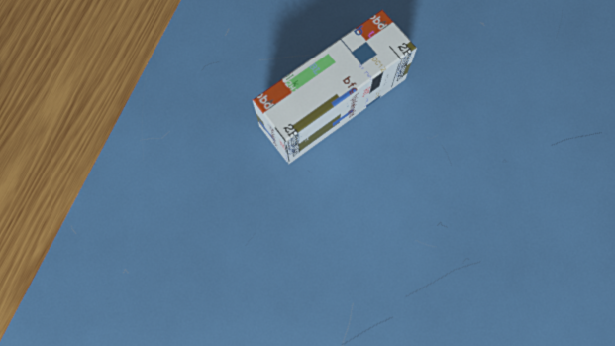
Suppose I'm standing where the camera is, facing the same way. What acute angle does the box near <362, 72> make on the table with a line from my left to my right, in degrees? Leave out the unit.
37
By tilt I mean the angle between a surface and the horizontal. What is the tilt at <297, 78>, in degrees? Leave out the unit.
0
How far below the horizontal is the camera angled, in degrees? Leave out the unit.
76
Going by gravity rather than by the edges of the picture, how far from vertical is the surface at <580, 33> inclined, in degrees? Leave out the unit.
90
